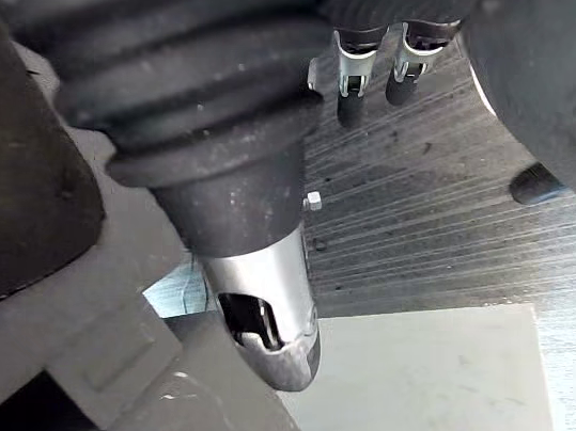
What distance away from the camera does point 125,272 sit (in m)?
0.152

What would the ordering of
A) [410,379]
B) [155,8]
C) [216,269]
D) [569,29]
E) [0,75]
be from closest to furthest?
[155,8], [216,269], [569,29], [0,75], [410,379]

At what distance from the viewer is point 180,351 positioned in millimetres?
168

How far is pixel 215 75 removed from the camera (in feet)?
0.143

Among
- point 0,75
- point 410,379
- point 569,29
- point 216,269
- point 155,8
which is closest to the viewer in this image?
point 155,8

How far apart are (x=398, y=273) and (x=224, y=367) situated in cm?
70.7

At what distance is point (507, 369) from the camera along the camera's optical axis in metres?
0.594

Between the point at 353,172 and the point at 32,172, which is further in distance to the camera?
the point at 353,172

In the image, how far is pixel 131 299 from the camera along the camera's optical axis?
0.501 feet

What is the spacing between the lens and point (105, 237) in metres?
0.146

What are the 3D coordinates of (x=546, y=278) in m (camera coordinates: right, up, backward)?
(0.539, -0.132, -0.663)

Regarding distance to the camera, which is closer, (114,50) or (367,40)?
(114,50)

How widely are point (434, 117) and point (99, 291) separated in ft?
2.134

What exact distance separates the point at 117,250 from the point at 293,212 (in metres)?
0.120

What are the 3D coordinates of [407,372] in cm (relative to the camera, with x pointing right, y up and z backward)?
(25.5, -33.4, -67.6)

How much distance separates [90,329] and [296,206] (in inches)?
4.83

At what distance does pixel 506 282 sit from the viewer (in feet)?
2.307

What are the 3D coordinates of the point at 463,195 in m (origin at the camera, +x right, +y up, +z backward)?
(0.363, 0.041, -0.667)

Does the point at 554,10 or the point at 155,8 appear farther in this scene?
the point at 554,10

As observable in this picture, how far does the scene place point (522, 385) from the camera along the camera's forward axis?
554 mm

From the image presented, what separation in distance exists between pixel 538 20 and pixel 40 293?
0.192m

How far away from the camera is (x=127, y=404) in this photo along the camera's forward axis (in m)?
0.141

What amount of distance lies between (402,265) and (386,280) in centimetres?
6.5
